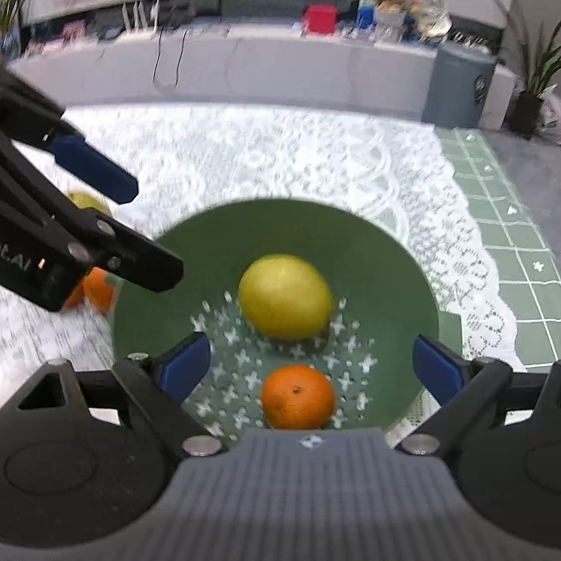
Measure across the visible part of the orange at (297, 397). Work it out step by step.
Actual span: about 4.6 cm
Edge pixels: (260, 397), (335, 397)
Span in the image = 335 - 260 = 75 px
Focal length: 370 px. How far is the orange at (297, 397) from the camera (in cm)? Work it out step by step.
Distance from the camera = focal length * actual span / span in the image = 370 * 4.6 / 75 = 22.7 cm
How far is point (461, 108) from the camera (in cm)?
132.0
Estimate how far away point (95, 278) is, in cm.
26.2
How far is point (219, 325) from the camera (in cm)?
28.6
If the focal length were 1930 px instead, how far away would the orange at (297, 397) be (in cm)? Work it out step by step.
Distance from the camera = focal length * actual span / span in the image = 1930 * 4.6 / 75 = 118.4 cm
